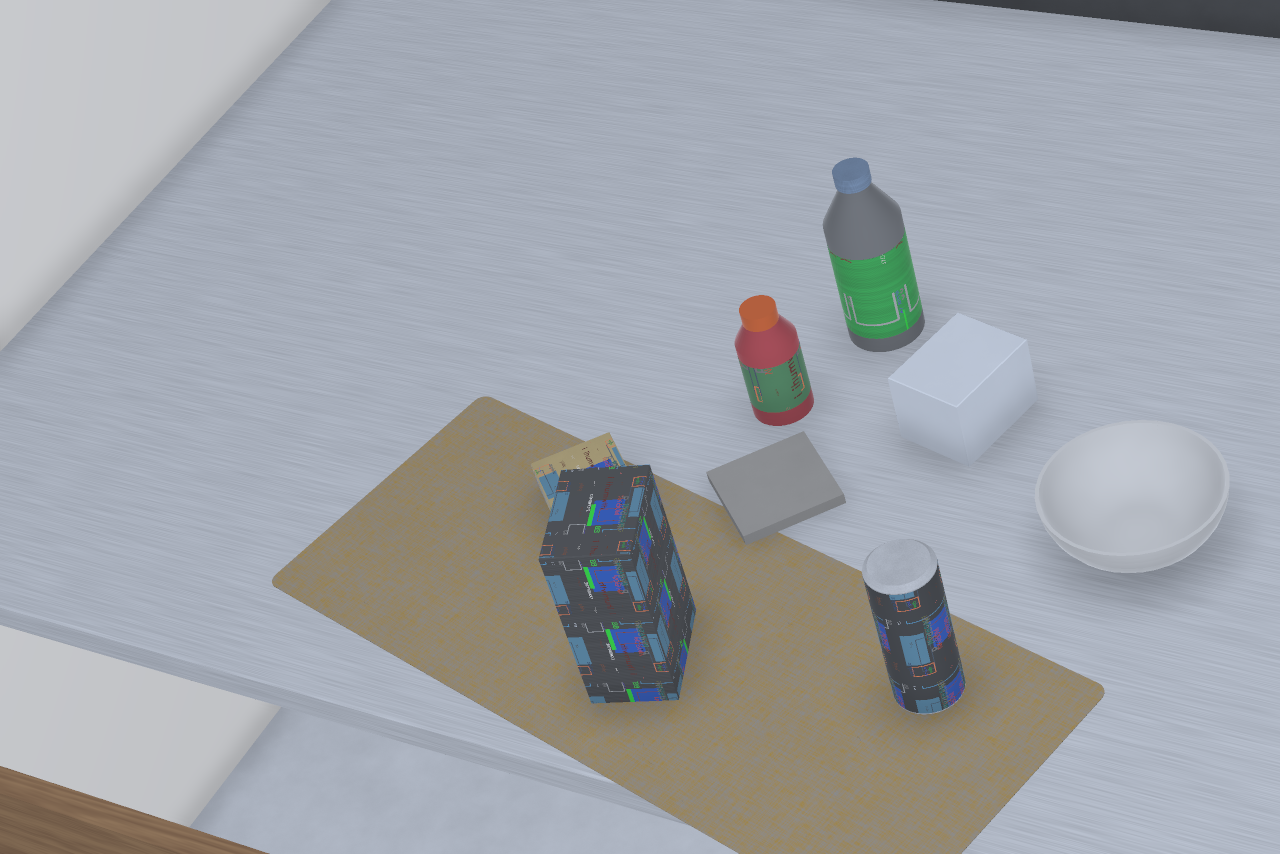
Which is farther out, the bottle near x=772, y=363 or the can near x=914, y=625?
The farther one is the bottle.
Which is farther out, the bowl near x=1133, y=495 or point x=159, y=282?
The farther one is point x=159, y=282.
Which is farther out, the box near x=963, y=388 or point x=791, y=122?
The farther one is point x=791, y=122.
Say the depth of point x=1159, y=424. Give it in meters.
It's about 2.08 m away.
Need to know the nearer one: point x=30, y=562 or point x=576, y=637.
Pretty sure it's point x=576, y=637.
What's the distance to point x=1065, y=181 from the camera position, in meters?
It's 2.40 m away.
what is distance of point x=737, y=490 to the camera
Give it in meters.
Around 2.19 m.
